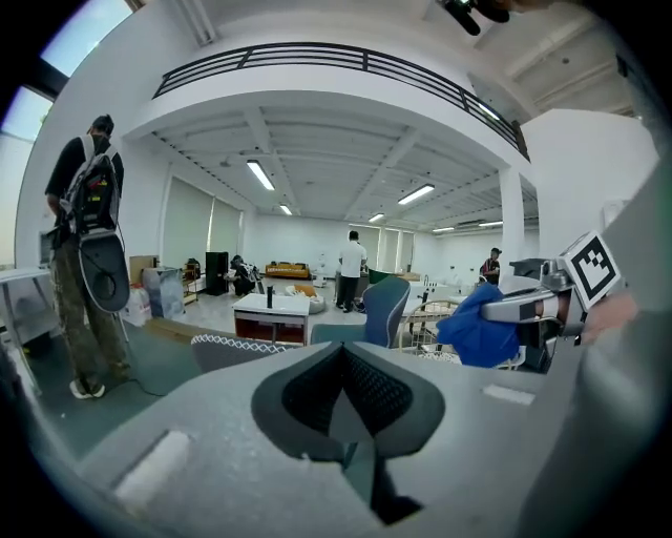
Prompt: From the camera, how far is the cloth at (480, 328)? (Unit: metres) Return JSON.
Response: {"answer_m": 0.16}

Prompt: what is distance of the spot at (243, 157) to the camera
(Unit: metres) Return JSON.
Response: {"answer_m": 2.19}

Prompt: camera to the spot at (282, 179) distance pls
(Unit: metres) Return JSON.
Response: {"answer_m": 3.13}

